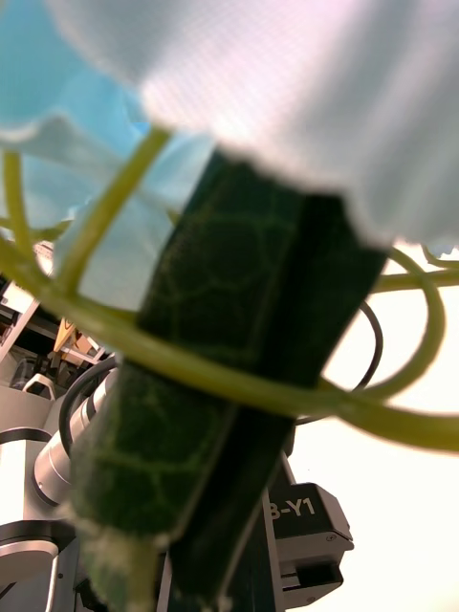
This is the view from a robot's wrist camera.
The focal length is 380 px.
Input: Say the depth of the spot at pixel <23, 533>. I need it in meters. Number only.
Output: 0.412
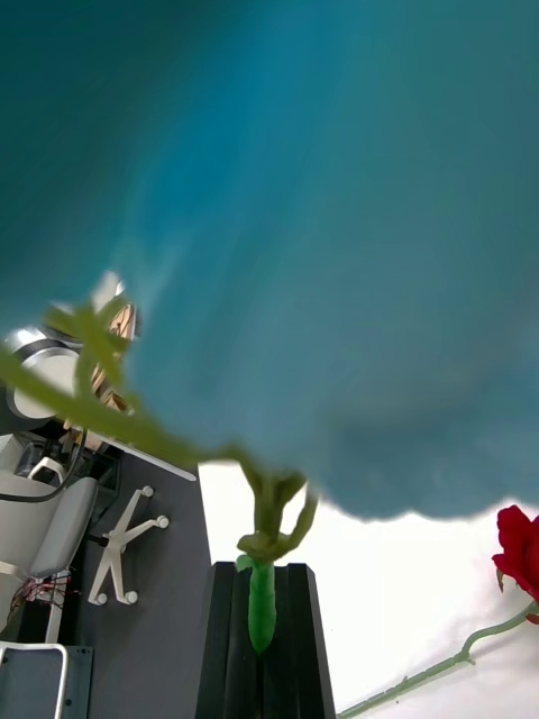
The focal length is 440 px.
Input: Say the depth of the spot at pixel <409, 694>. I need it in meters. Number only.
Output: 0.360
